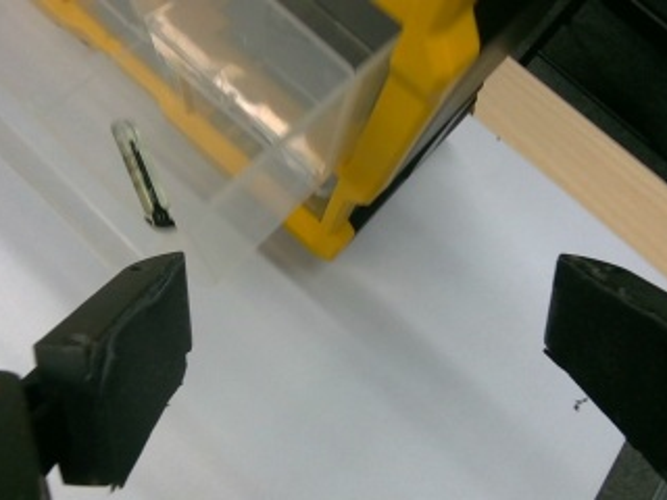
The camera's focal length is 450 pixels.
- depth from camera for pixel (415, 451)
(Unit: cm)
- 28.7 centimeters from the camera.
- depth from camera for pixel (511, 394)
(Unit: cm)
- 30.6 centimeters from the camera.
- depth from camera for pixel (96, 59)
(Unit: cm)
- 32.5 centimeters from the camera.
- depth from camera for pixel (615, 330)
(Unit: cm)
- 7.8 centimeters from the camera.
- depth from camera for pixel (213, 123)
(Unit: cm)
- 29.1 centimeters from the camera.
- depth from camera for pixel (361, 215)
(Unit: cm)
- 26.7 centimeters from the camera.
